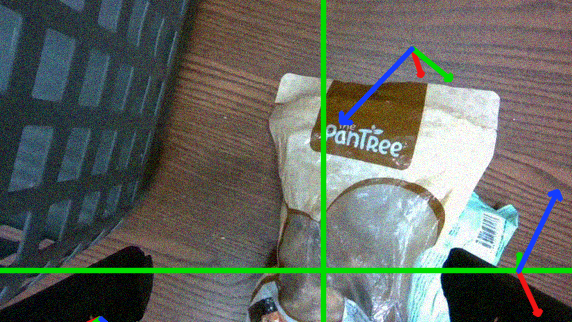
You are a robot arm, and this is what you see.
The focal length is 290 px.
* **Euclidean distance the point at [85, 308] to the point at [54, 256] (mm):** 99
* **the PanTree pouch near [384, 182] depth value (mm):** 194
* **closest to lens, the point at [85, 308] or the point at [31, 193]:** point at [85, 308]
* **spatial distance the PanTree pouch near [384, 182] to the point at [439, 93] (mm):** 72
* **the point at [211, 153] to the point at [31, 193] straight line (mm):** 145
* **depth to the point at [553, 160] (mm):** 232
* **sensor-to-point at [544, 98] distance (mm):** 230
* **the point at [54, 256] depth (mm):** 141
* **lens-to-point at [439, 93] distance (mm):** 197
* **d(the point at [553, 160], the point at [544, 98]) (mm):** 50
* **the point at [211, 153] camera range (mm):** 254
